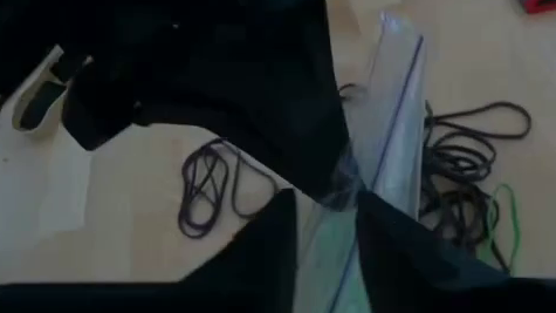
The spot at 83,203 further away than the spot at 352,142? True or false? true
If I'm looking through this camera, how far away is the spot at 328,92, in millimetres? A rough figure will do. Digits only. 126
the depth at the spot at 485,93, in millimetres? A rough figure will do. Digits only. 272
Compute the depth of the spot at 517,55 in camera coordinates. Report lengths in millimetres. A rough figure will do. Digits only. 280
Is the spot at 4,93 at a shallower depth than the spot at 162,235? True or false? true
